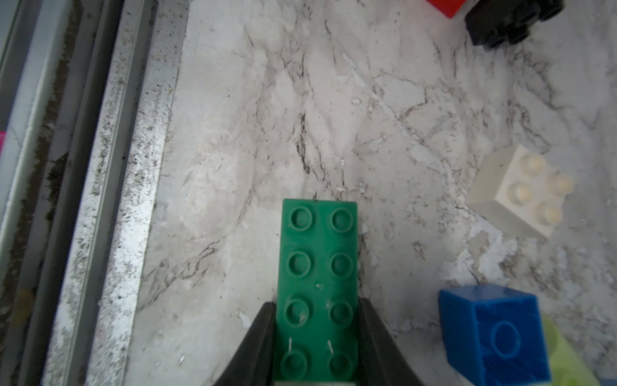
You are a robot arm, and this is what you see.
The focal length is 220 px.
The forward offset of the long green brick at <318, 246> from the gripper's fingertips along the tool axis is 0.6 centimetres.
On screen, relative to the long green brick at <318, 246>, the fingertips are lower.
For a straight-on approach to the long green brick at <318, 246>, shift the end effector 0.3 centimetres right and 3.1 centimetres up.
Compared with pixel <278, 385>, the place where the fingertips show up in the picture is higher.
